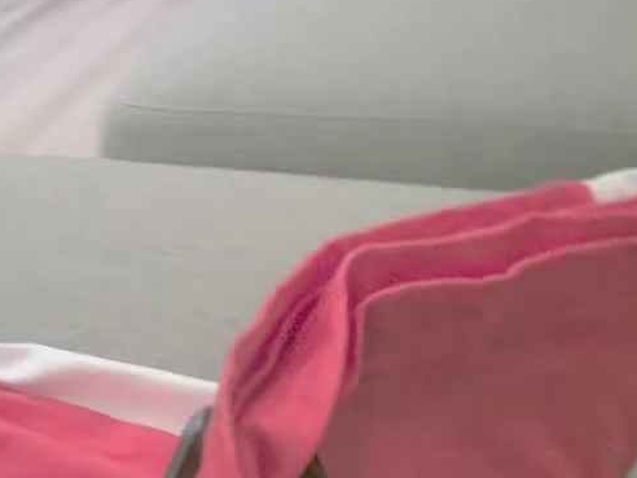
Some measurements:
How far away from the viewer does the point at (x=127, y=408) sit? About 0.210 m
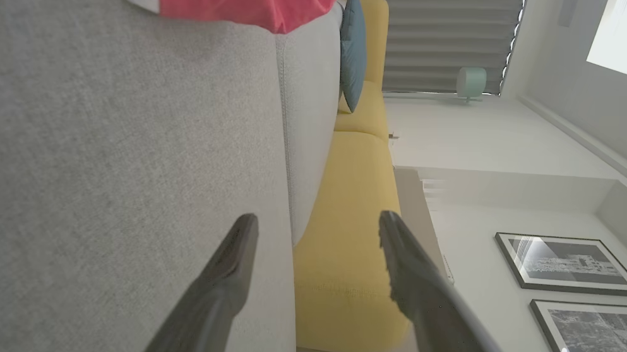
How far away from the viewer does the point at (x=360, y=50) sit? About 1.805 m
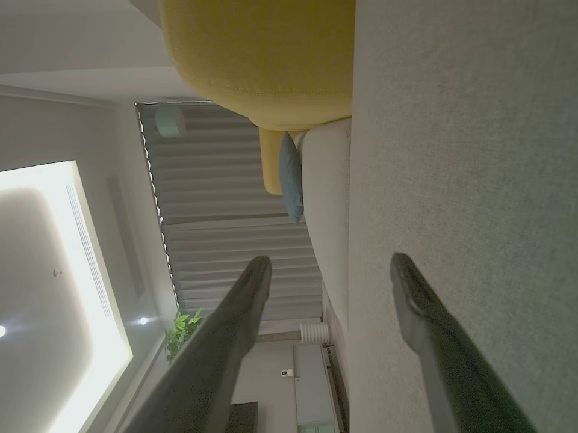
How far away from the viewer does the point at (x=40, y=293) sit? About 2.489 m
